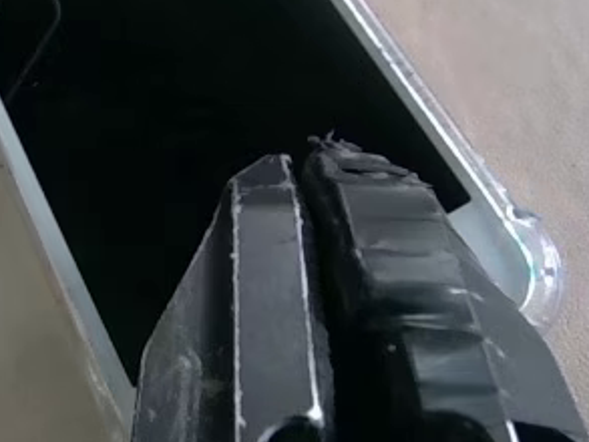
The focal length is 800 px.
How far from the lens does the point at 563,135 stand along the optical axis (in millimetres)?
130

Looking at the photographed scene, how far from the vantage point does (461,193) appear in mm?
121

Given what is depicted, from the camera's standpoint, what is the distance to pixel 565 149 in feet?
0.424

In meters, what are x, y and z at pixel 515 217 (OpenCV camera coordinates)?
(0.033, -0.001, 0.122)

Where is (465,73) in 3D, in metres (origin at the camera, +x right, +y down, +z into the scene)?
(0.029, -0.025, 0.135)

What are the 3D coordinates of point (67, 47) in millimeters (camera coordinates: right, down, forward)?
(-36, -27, 120)

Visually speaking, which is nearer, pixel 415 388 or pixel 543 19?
pixel 415 388

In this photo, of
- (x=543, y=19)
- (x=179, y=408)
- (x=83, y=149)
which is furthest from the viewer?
(x=543, y=19)

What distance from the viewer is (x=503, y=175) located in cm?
12.9

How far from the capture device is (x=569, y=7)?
0.456 feet

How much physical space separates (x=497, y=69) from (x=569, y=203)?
26 millimetres

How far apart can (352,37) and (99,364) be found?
2.36 inches

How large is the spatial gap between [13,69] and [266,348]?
3.27 inches

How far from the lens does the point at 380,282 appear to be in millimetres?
68

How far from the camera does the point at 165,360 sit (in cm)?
6.5

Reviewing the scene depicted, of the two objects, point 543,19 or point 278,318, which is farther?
point 543,19

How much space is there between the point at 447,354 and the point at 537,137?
0.076 metres

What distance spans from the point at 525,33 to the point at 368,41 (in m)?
0.035

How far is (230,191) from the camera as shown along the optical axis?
0.078 metres

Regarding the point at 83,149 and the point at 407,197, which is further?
the point at 83,149

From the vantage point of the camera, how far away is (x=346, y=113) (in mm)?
116

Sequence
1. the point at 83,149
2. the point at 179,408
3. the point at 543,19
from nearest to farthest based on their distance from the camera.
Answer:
the point at 179,408 < the point at 83,149 < the point at 543,19
